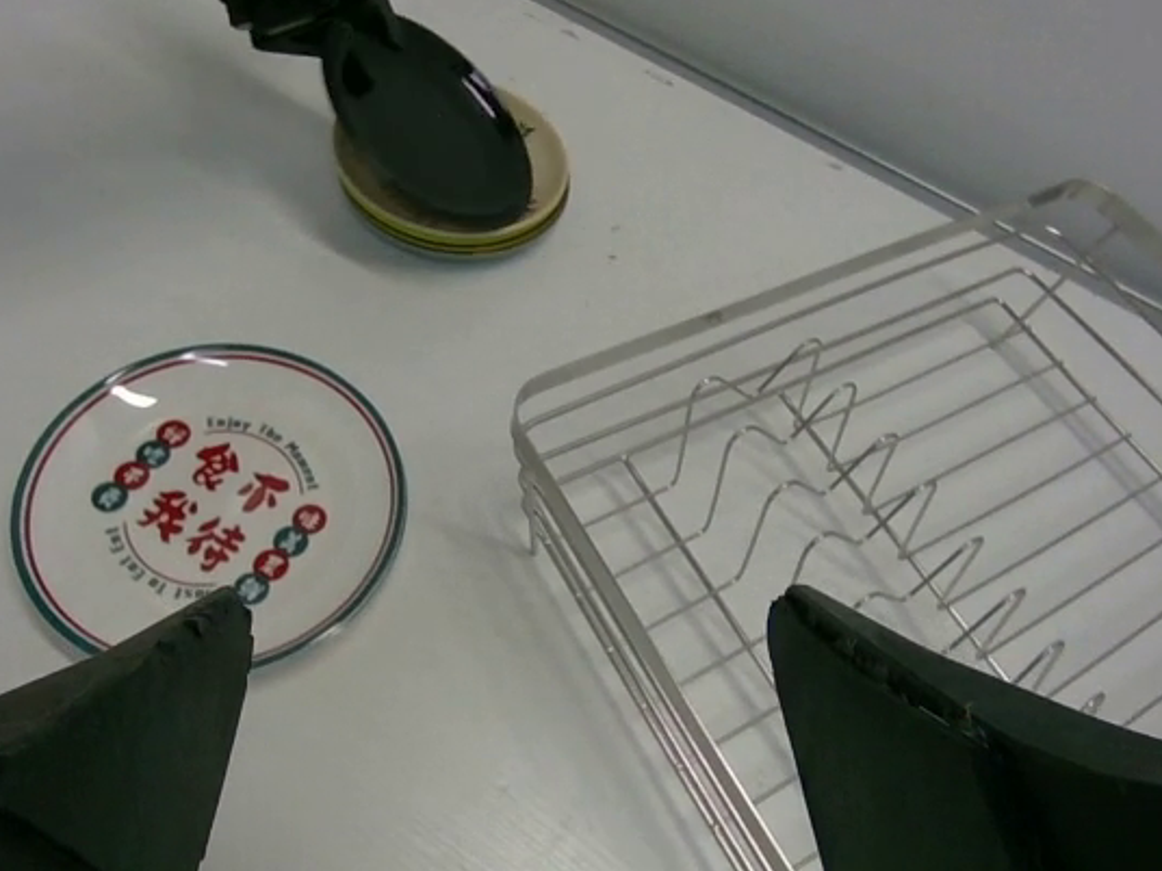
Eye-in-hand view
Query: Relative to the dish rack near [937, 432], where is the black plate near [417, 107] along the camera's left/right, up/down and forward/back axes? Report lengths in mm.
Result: 312 left; 193 up; 5 back
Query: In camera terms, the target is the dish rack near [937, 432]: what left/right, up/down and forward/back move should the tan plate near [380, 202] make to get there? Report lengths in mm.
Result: 333 right; 135 down; 7 forward
